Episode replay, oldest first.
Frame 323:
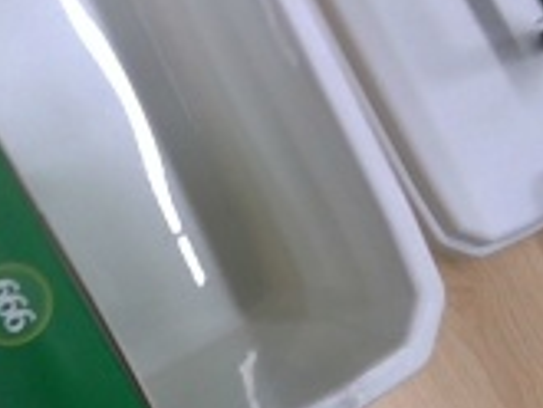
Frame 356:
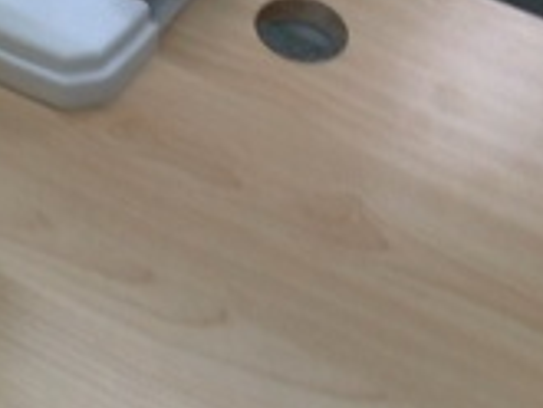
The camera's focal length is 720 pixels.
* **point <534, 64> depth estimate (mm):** 384
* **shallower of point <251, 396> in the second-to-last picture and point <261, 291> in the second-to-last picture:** point <251, 396> in the second-to-last picture
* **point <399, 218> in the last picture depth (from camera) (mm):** 317
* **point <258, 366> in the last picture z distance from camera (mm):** 270
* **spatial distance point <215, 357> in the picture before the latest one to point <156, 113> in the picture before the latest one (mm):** 103
